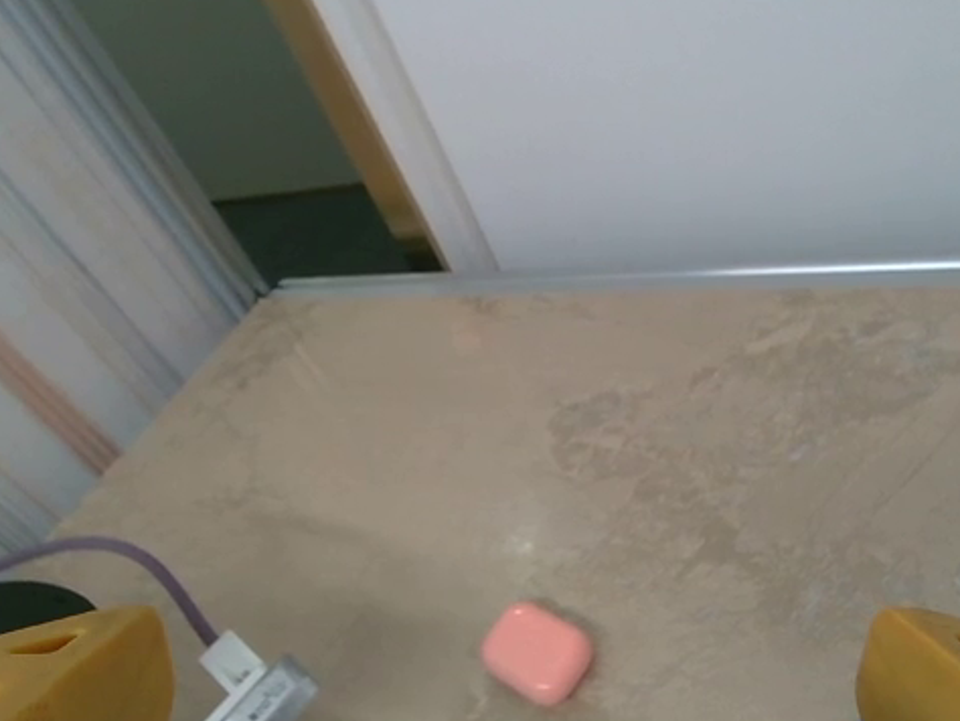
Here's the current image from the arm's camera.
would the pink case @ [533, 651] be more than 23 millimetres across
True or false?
true
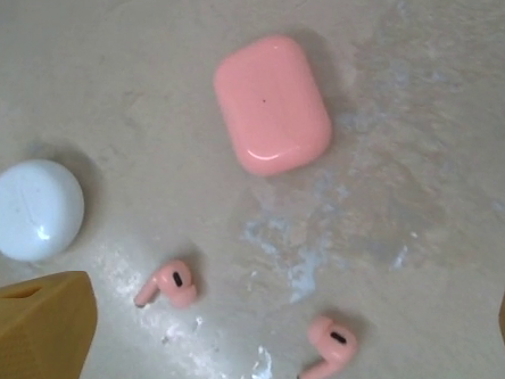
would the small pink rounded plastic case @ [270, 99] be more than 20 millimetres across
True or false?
true
